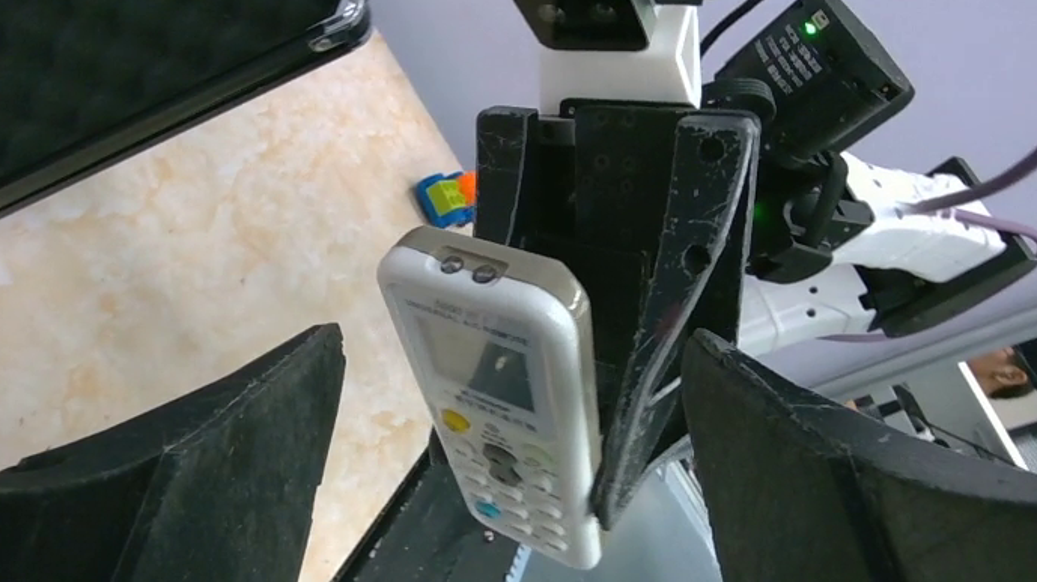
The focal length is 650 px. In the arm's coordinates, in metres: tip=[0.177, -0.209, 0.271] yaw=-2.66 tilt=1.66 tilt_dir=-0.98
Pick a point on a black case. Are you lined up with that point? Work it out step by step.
Black case: at (76, 23)
Going straight down, the gripper lands at: (477, 359)
Error right in the image ≈ -0.121 m
Error up in the image ≈ 0.178 m
Image right, in the arm's axes = (cos(yaw), sin(yaw)) = (cos(-2.66), sin(-2.66)) = (-0.886, -0.463)
Image up, in the arm's axes = (-sin(yaw), cos(yaw)) = (0.463, -0.886)
Move = error right · image right + error up · image up = -0.121 · (-0.886, -0.463) + 0.178 · (0.463, -0.886) = (0.190, -0.102) m
New position = tip + move = (0.177, -0.209) + (0.190, -0.102) = (0.367, -0.311) m
Distance to move = √(0.190² + (-0.102)²) = 0.216 m
Lined up (within 0.02 m)? 0.216 ≥ 0.02, so no
